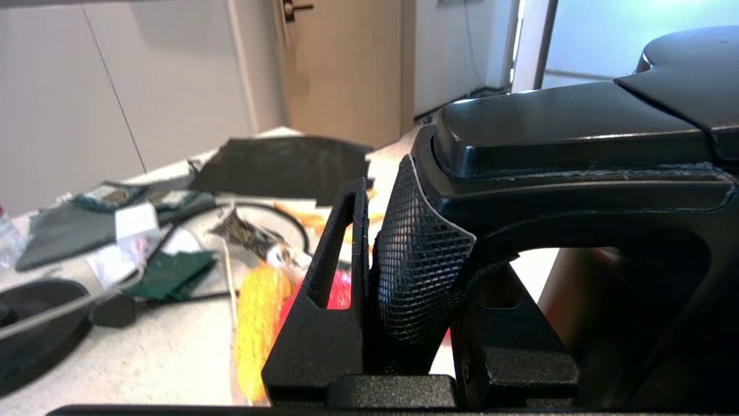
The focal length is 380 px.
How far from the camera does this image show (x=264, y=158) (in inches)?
27.31

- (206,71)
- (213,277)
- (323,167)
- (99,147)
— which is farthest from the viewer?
(206,71)

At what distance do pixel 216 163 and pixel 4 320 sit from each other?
0.384 m

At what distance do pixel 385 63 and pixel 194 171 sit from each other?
2.279 m

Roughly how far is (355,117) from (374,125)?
0.219 meters

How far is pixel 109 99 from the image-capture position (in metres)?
1.405

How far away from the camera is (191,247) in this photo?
0.468 m

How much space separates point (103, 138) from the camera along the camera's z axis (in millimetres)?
1439

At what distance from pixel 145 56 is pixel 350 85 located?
128.7 cm

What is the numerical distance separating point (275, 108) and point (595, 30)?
5.270 feet

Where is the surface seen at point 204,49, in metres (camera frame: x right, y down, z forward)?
(-0.717, -0.706, 1.592)

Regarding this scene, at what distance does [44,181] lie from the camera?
1.346 metres

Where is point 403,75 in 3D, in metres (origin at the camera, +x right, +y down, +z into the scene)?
(0.245, -1.045, 2.833)

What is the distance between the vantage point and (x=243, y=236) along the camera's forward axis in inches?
17.31

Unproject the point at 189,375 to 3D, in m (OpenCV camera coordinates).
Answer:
(-0.155, 0.137, 0.315)

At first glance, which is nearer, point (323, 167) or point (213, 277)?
point (213, 277)

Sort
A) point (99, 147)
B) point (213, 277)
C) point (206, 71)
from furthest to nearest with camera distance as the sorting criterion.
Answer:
point (206, 71) > point (99, 147) > point (213, 277)

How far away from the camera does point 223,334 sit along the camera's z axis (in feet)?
1.147

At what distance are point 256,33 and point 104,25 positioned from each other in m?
0.761

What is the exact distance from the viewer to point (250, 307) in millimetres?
329

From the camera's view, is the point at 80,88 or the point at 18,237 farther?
the point at 80,88

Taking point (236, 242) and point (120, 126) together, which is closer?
point (236, 242)

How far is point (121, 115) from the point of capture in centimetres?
145.3
